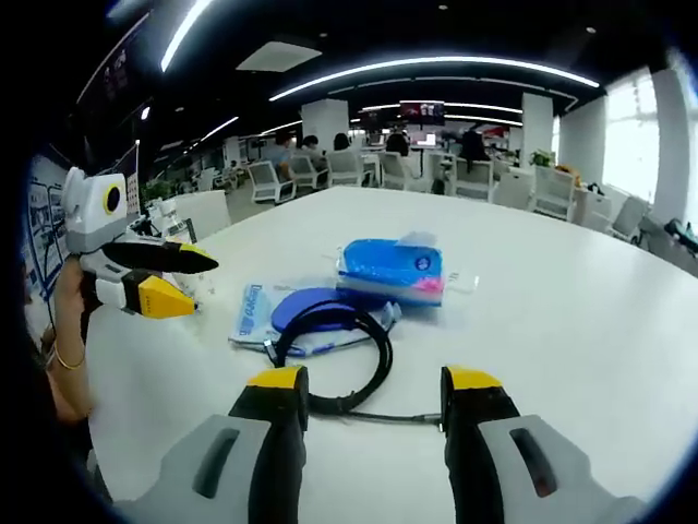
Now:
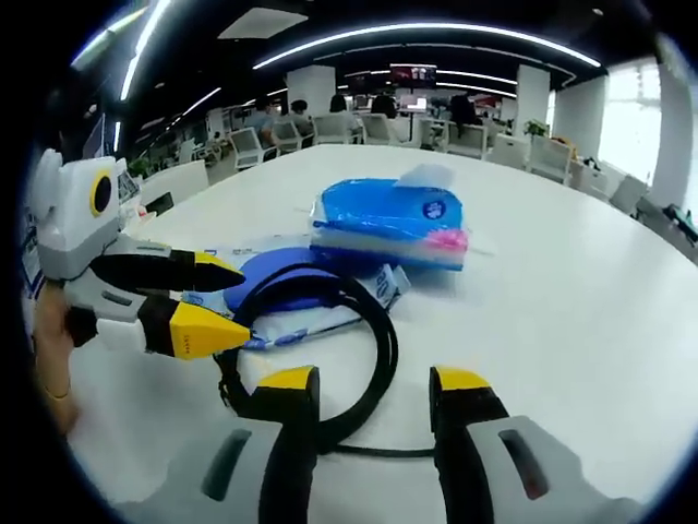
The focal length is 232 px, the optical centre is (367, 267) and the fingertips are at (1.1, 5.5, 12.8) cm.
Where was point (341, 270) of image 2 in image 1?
[357, 305]
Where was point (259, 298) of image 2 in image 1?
[299, 323]
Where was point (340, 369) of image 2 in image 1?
[354, 369]
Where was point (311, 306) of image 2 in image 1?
[336, 328]
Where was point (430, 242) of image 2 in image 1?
[417, 287]
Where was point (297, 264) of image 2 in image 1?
[326, 301]
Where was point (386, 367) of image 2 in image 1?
[383, 367]
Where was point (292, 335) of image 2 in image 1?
[324, 347]
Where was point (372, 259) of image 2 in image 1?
[379, 298]
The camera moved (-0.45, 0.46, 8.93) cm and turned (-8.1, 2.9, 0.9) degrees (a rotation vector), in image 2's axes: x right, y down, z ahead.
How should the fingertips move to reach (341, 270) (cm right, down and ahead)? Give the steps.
Match in image 1: (357, 305)
Lens distortion: small
Corrected for the turn = (357, 305) rotated by (8.1, -2.9, -0.9) degrees = (346, 272)
Disparity in x = 346 - 341 = 5 px, too small to triangulate
Depth by eye ≈ 20.3 cm
Right of the camera = (x - centre x) · depth / focal length = (341 - 367) · 20.3 / 232 = -2.3 cm
Down from the camera = (y - centre y) · depth / focal length = (270 - 267) · 20.3 / 232 = 0.3 cm
From the fingertips = (right, down, depth) - fingertips = (-2.3, 0.3, 20.3) - (1.1, 5.5, 12.8) = (-3.4, -5.2, 7.5) cm
If I closed now, would that point be between the fingertips? no
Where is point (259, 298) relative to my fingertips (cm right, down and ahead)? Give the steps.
Match in image 1: (299, 323)
Lens distortion: too large to triangulate
Depth by eye ≈ 17.4 cm
Right of the camera ≈ -8.9 cm
Down from the camera ≈ 2.6 cm
From the fingertips = (right, down, depth) - fingertips = (-8.9, 2.6, 17.4) - (1.1, 5.5, 12.8) = (-10.0, -2.9, 4.6) cm
If I closed now, would that point be between the fingertips? no
